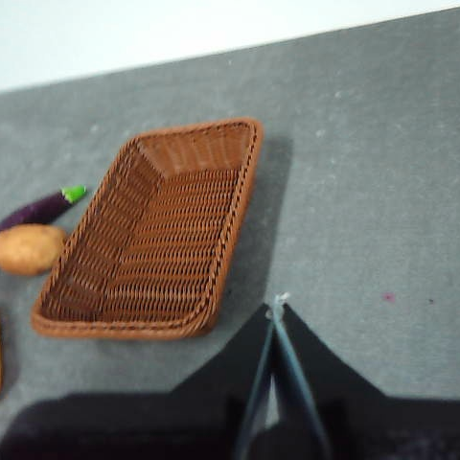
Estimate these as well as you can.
forward reach from the gripper tips to the brown wicker basket @ x=141, y=268 (inches)	12.7
L/R offset from the gripper to the brown wicker basket @ x=141, y=268 (inches)	left 6.1
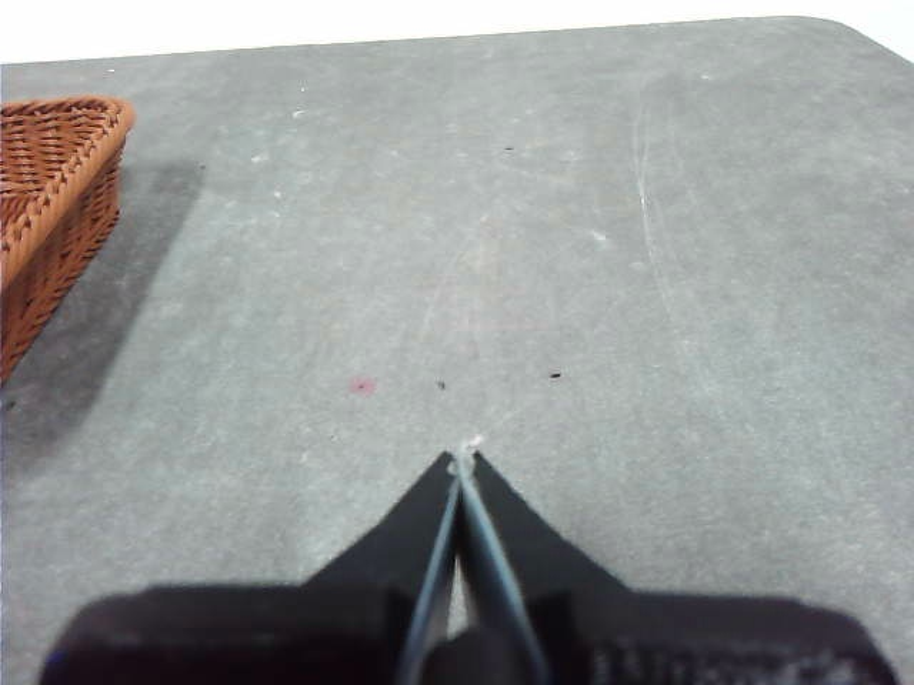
forward reach from the gripper tips to the brown wicker basket @ x=62, y=143 (inches)	11.9
L/R offset from the gripper to the brown wicker basket @ x=62, y=143 (inches)	left 9.9
